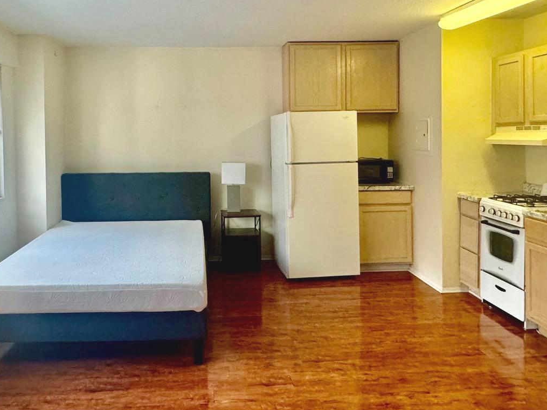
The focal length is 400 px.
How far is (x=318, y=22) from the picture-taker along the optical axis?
336cm

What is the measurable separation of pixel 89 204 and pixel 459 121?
3.69m

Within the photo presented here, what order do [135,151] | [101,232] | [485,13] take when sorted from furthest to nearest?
[135,151] > [101,232] > [485,13]

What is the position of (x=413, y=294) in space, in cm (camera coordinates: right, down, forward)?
(118, 73, 394)

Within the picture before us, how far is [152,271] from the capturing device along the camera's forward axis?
264 cm

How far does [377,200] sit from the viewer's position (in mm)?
4322

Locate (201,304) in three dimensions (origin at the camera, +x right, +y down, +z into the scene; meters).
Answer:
(-0.47, 0.58, 2.56)

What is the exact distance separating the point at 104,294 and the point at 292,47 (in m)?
3.04

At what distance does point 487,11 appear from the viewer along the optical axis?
2.91 metres

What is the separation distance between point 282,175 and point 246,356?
6.03ft

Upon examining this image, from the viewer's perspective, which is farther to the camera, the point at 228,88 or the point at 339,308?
the point at 228,88

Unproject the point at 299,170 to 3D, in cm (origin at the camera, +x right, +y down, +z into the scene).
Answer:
(21, -38, 393)

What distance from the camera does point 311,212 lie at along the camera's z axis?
13.2ft

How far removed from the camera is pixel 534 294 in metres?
3.20

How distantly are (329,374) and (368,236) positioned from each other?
1947mm

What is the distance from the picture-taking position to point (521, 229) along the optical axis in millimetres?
3173

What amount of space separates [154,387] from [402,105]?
11.5ft

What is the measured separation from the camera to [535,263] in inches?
124

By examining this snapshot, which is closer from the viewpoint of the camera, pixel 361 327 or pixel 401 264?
pixel 361 327

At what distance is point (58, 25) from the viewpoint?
304 cm

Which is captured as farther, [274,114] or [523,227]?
[274,114]

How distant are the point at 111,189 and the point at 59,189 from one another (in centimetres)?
54

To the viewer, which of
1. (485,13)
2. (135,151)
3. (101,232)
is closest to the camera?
(485,13)
